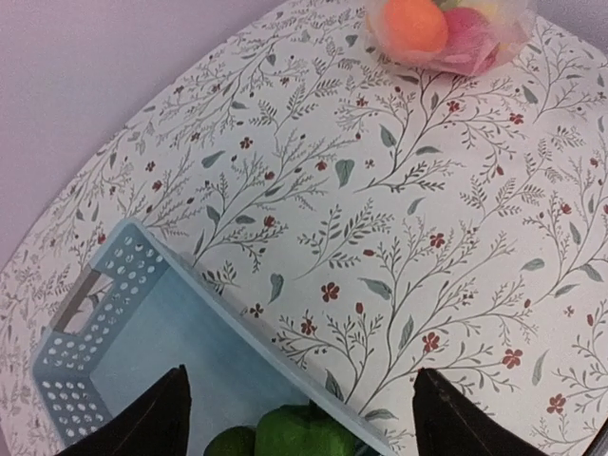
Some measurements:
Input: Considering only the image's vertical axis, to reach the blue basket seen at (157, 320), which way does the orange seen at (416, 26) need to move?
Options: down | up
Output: down
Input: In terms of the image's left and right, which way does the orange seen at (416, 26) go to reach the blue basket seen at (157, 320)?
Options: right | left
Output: left
